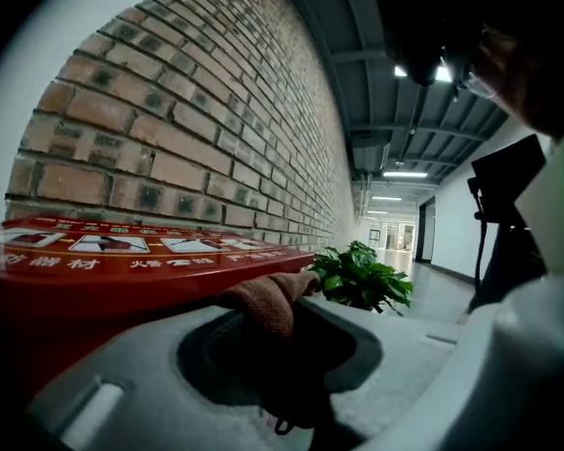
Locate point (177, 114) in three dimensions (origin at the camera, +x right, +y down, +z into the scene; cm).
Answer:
(-20.2, -22.0, 20.4)

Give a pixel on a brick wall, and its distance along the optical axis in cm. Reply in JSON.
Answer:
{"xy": [193, 132], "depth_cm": 24.4}

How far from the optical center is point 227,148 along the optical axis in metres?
0.33

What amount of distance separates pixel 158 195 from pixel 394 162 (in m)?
4.46

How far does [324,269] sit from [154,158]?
715 millimetres

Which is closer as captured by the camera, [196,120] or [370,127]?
[196,120]

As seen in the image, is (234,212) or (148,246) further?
(234,212)

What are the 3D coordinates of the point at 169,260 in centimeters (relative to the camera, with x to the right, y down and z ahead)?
(-7.9, 2.5, 8.5)

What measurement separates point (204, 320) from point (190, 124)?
1.132ft

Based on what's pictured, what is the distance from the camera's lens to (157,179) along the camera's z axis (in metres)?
0.20

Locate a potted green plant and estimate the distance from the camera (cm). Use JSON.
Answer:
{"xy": [360, 276], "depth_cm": 55.1}

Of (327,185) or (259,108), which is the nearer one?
(259,108)

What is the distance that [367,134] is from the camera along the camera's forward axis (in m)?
2.44

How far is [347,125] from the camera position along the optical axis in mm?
2282

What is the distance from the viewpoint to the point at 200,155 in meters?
0.27

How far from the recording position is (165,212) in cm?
22.1

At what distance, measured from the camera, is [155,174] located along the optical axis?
0.20 metres

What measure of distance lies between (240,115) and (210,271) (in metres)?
0.44

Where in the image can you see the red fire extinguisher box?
(117,260)

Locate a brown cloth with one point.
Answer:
[264, 303]

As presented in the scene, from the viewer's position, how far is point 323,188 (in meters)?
1.17
